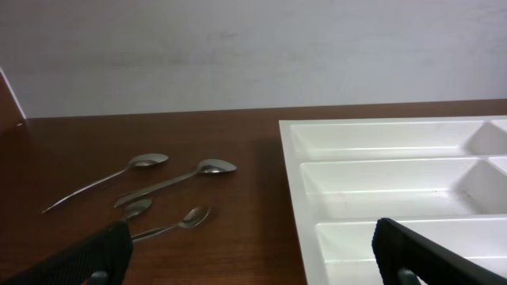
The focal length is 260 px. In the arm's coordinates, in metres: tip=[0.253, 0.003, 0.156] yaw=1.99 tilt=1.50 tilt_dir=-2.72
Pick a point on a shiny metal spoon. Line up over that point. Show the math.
Shiny metal spoon: pixel (196, 216)
Spot straight below the gripper: below the picture
Gap right in the picture ~ -0.079 m
Gap up in the picture ~ 0.168 m
Picture right, in the arm's axes = (cos(yaw), sin(yaw)) = (cos(1.99), sin(1.99)) = (-0.407, 0.913)
Picture up, in the arm's axes = (-sin(yaw), cos(yaw)) = (-0.913, -0.407)
Move = gap right * picture right + gap up * picture up = -0.079 * (-0.407, 0.913) + 0.168 * (-0.913, -0.407) = (-0.121, -0.141) m
Goal = tip + move = (0.253, 0.003) + (-0.121, -0.141) = (0.132, -0.138) m
Distance to move = sqrt((-0.121)**2 + (-0.141)**2) = 0.186 m
Lined up before moving (within 0.02 m)? 0.186 >= 0.02, so no
